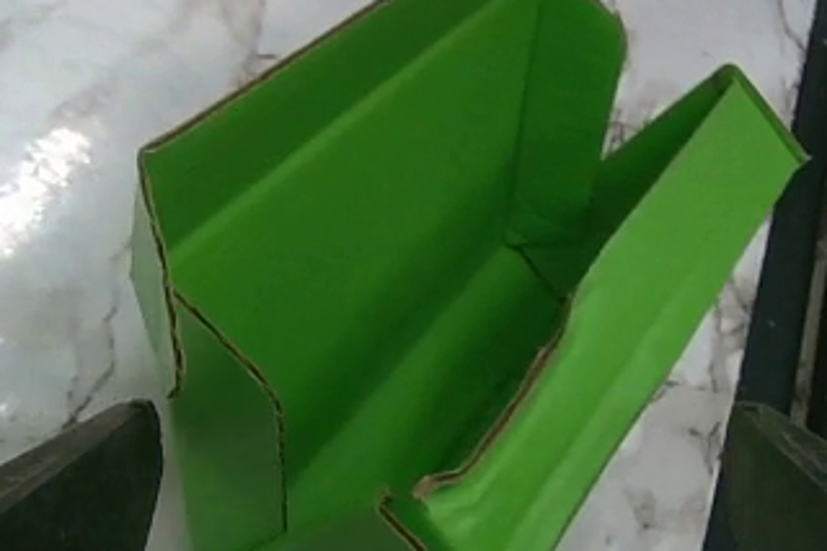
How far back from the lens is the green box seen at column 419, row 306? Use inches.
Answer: It's about 8.6 in away.
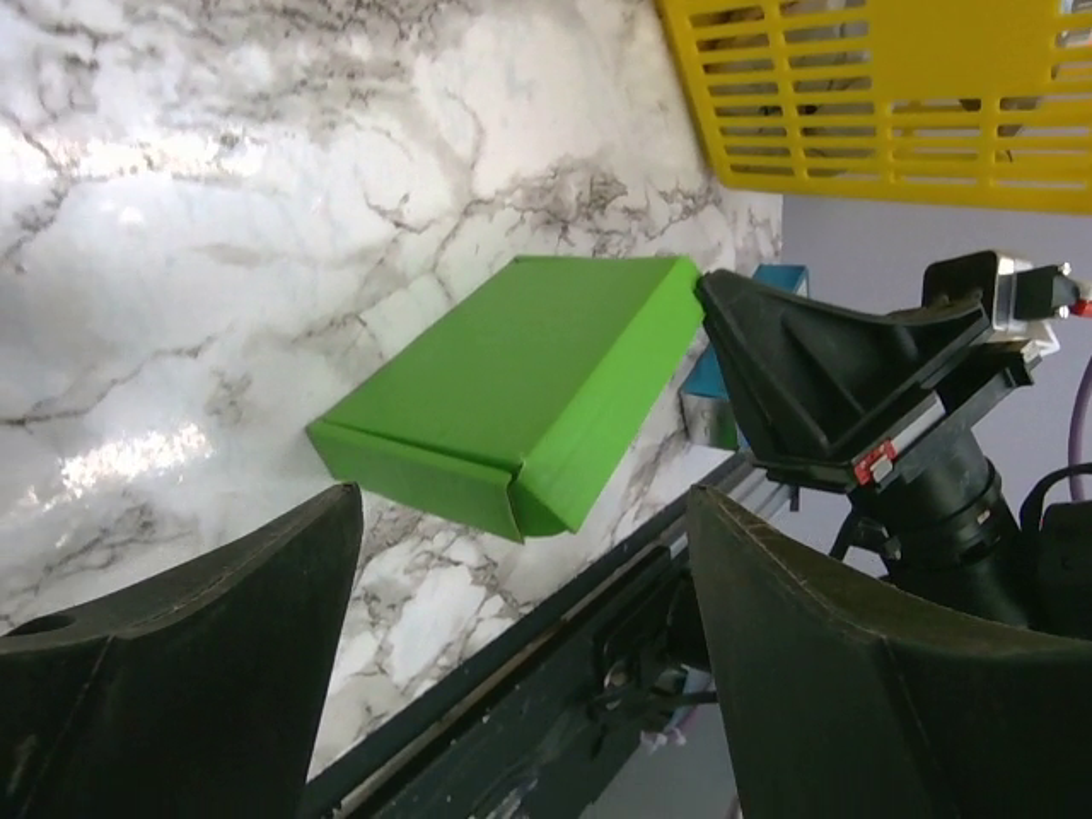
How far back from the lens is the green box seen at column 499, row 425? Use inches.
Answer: It's about 7.6 in away.
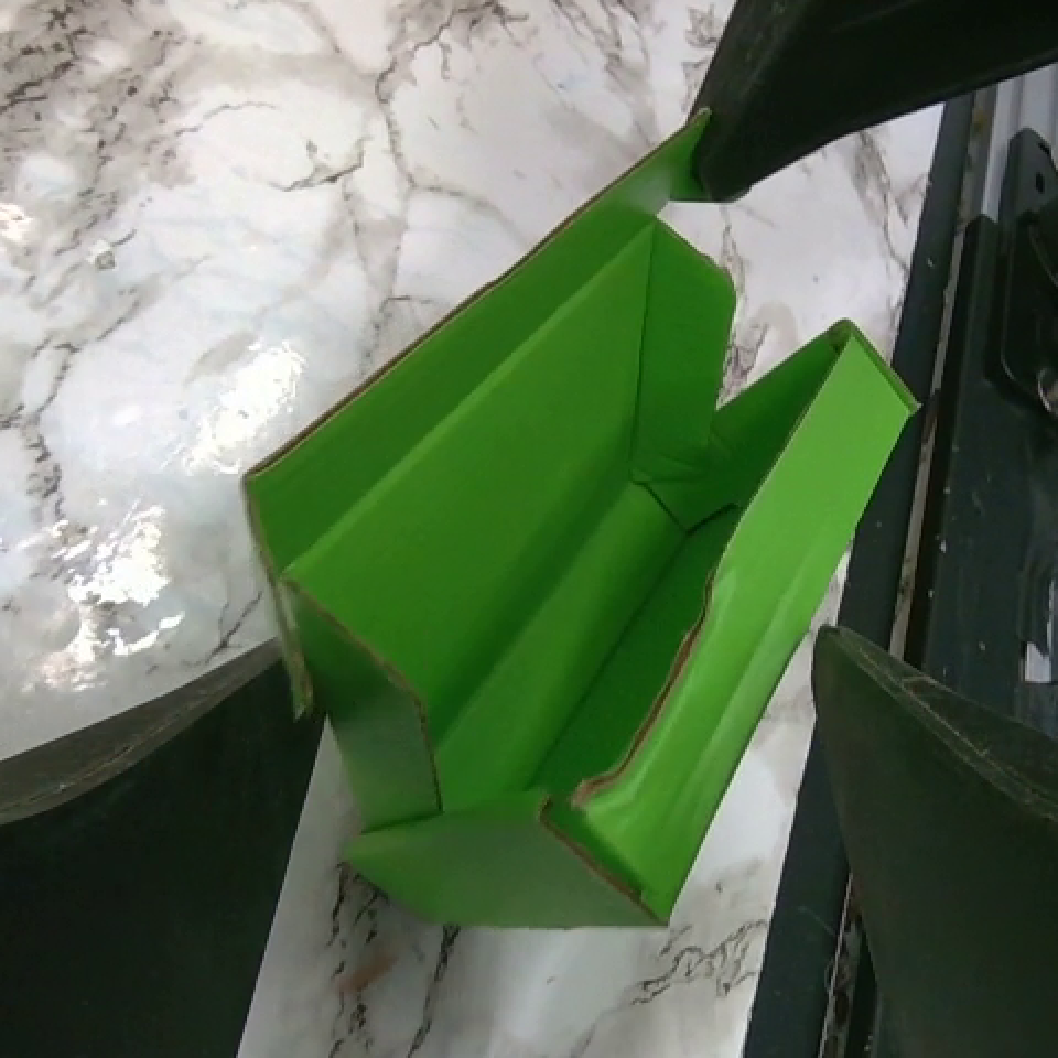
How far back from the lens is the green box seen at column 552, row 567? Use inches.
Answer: It's about 8.0 in away.
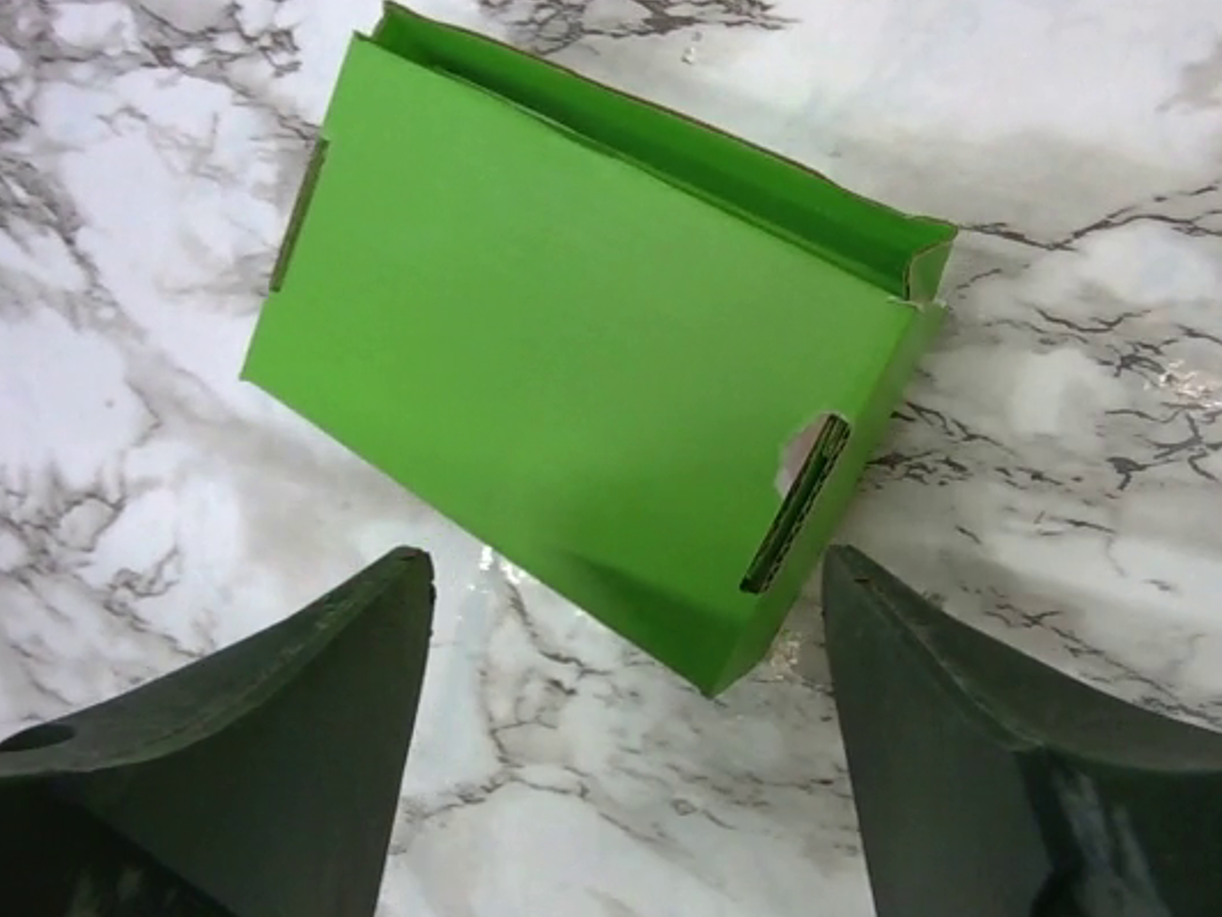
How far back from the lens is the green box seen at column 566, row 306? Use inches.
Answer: It's about 6.5 in away.
